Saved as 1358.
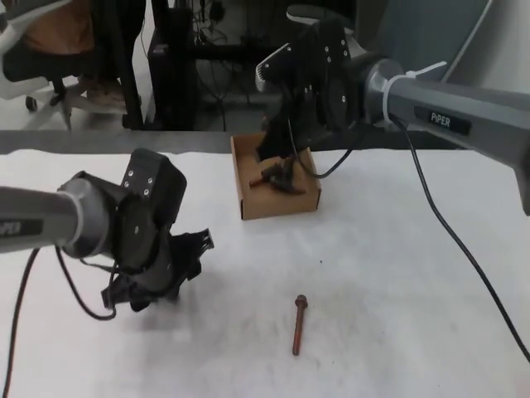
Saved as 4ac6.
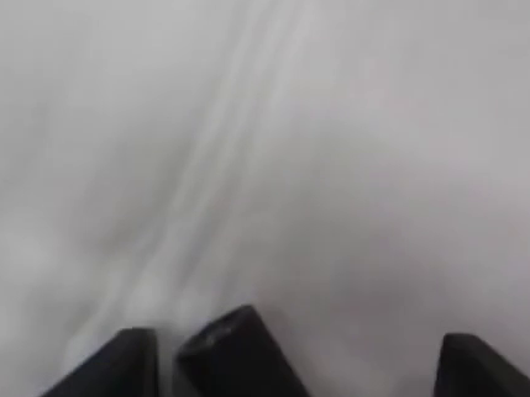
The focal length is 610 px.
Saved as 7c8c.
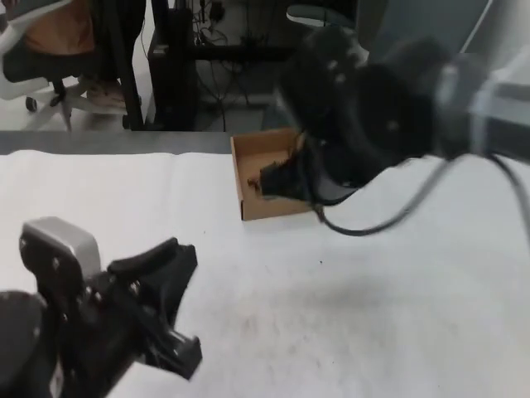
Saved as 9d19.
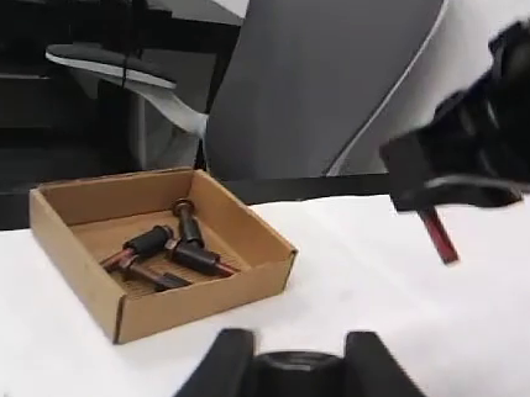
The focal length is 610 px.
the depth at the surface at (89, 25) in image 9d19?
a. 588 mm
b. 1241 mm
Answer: b.
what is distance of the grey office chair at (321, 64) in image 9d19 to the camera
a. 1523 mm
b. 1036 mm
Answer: b.
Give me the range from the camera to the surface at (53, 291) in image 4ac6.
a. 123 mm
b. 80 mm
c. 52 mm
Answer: a.
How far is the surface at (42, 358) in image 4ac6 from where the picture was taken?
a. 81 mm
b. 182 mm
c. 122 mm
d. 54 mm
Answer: c.
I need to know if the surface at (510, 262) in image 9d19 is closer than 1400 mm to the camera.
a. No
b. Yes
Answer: b.
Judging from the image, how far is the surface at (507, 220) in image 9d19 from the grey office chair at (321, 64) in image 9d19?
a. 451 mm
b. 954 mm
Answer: a.
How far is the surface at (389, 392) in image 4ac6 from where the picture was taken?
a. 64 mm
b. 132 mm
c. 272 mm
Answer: b.
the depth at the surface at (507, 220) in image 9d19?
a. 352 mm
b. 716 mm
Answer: b.
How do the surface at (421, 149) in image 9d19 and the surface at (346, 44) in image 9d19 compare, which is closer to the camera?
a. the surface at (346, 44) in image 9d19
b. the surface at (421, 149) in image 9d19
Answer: b.
